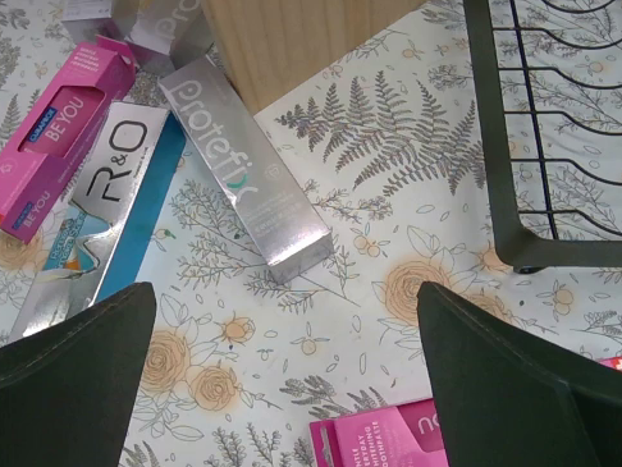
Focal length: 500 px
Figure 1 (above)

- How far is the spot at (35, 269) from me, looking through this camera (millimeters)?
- 353 mm
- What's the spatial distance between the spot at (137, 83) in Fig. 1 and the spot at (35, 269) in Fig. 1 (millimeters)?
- 167 mm
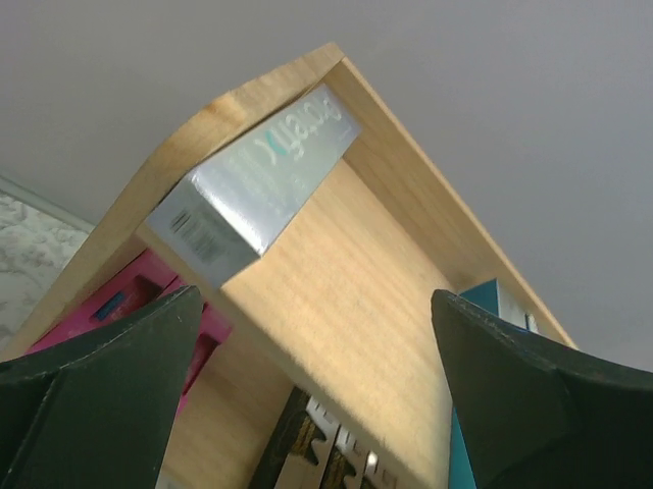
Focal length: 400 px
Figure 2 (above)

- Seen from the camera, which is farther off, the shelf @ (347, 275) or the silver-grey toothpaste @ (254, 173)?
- the shelf
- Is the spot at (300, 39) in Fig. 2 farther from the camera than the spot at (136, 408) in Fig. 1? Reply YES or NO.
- YES
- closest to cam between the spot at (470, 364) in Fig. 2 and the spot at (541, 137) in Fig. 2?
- the spot at (470, 364) in Fig. 2
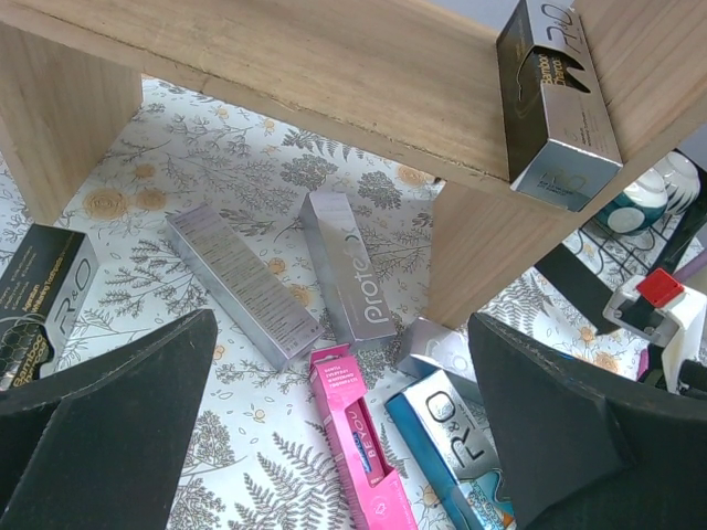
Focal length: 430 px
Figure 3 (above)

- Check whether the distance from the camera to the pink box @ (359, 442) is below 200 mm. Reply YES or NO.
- NO
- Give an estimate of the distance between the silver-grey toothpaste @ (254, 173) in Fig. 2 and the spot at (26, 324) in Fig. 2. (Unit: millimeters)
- 207 mm
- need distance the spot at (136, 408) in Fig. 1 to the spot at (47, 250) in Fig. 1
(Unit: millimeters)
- 136 mm
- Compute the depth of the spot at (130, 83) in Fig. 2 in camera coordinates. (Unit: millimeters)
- 460 mm
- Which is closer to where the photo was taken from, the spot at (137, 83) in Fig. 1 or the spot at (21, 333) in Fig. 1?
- the spot at (21, 333) in Fig. 1
